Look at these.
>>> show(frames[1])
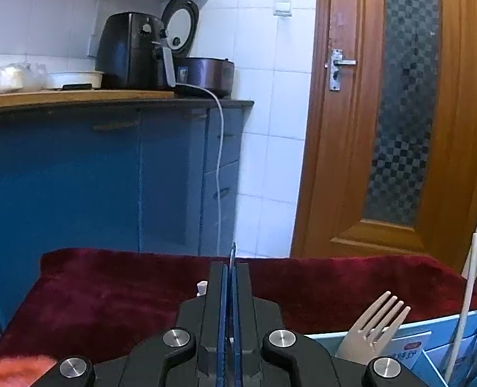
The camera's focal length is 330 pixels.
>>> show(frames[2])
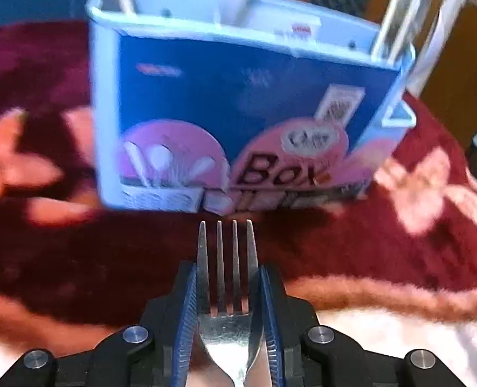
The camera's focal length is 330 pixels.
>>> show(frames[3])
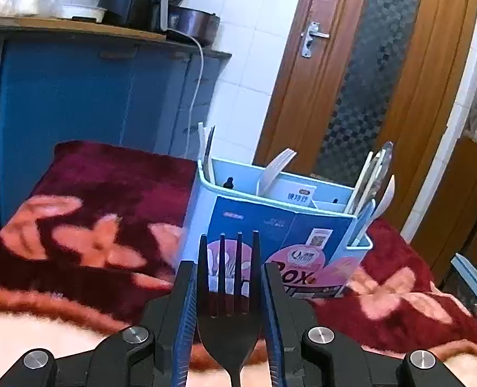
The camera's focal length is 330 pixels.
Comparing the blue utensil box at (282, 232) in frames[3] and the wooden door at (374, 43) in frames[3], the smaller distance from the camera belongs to the blue utensil box.
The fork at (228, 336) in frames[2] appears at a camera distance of 11.0 centimetres.
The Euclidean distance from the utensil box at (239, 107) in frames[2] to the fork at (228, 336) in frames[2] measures 8.9 centimetres.
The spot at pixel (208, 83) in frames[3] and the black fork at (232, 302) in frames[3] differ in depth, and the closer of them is the black fork at (232, 302) in frames[3].
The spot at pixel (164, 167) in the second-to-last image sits 15.7 centimetres from the camera.
